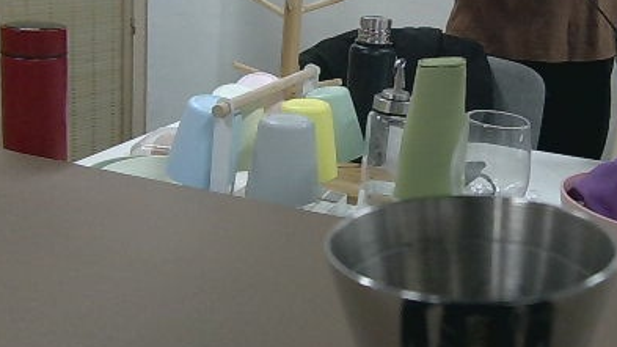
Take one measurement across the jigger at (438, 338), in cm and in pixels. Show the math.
Actual size ≈ 7.2 cm
Edges: (355, 338), (589, 338)
Size in the image = 589 − 355 = 234 px
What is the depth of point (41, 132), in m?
0.76
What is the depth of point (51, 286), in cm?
49.2
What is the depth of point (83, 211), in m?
0.61
